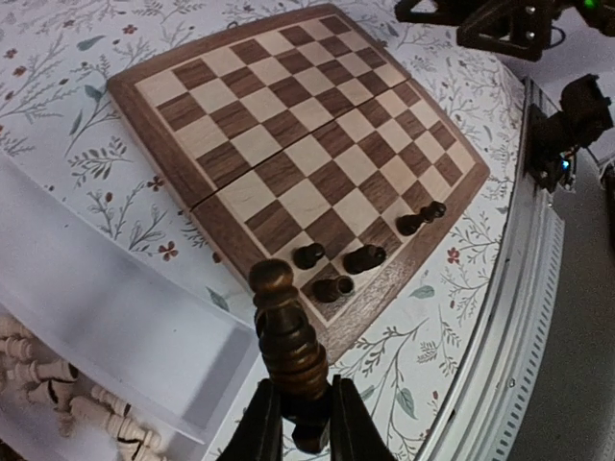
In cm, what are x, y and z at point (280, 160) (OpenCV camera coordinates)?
(-1.9, -4.9, 24.5)

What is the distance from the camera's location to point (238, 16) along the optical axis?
321 mm

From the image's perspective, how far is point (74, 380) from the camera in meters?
0.160

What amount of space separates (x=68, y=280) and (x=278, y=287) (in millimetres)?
199

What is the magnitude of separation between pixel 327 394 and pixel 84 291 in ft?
0.639

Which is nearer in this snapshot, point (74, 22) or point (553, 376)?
point (74, 22)

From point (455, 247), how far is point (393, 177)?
10.3cm

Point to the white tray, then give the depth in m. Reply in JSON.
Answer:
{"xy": [116, 318], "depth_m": 0.194}

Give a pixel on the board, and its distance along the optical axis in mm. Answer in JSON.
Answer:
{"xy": [289, 144], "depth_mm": 253}

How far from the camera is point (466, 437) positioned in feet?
0.803

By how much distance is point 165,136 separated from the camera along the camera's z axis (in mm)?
222

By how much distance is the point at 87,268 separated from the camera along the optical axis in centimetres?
19.7

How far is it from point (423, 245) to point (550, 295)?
246mm

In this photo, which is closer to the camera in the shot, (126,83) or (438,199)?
(126,83)

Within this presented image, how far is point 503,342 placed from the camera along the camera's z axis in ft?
0.960

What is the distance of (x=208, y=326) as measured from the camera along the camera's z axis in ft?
0.703

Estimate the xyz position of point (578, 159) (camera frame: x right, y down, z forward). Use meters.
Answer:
(0.571, -0.138, 0.508)

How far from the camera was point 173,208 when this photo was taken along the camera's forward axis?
23.3cm

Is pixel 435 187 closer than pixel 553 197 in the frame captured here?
Yes
